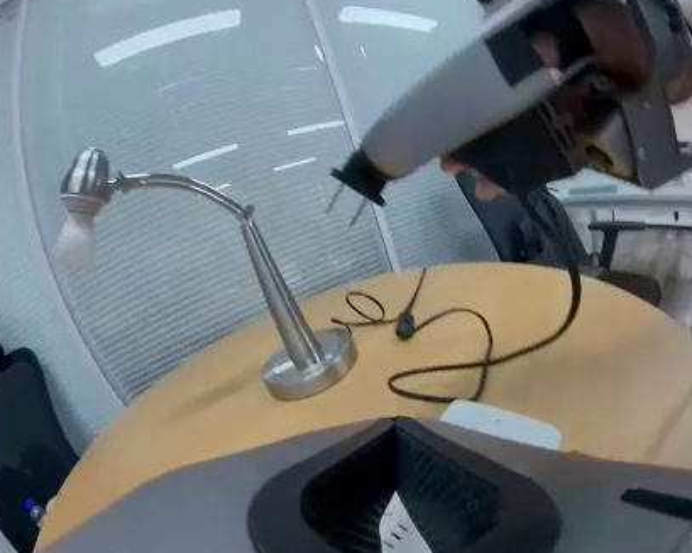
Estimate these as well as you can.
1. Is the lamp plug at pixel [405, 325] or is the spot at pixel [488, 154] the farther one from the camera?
lamp plug at pixel [405, 325]
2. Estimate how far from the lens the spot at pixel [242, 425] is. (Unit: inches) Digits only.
12.0
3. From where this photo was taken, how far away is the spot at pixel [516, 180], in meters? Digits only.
0.125
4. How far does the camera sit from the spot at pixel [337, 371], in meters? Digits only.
0.334
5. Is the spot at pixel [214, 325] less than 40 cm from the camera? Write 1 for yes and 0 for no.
0
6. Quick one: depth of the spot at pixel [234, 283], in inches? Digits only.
31.2
